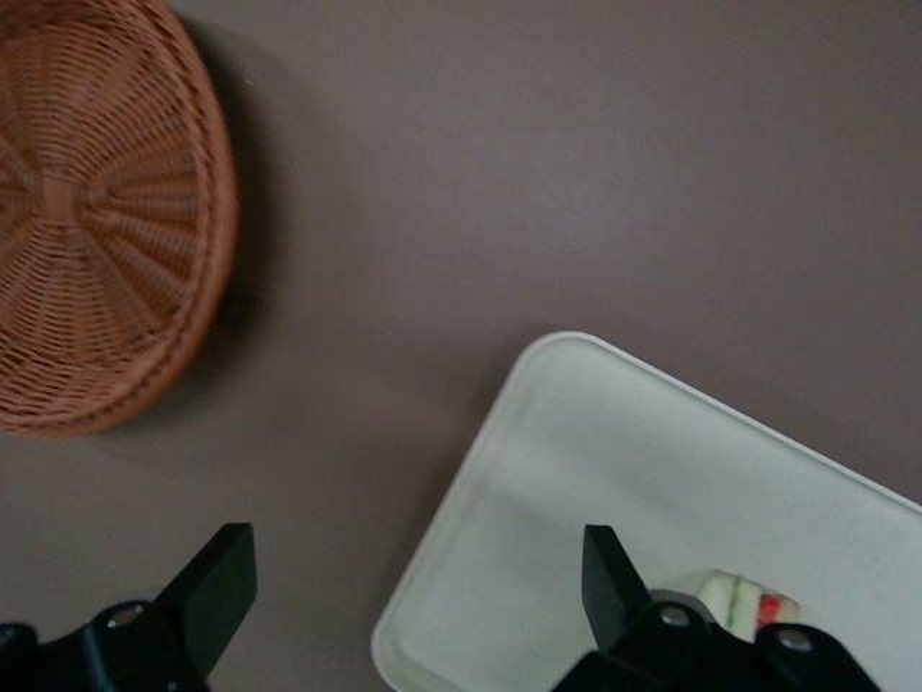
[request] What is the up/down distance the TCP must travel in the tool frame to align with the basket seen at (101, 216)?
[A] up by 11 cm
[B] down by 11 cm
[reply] A
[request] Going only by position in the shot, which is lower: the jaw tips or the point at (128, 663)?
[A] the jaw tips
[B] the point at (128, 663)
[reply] B
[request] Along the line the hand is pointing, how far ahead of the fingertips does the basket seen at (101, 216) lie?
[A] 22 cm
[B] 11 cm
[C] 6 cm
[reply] A
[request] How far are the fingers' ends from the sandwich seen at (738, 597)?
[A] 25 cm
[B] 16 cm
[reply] A
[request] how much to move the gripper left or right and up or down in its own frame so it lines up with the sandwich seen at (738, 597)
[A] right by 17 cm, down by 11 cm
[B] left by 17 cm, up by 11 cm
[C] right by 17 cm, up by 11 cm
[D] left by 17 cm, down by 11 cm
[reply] A
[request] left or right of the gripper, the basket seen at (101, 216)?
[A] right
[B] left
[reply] B
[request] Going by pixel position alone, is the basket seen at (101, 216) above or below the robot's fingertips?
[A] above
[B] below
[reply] A
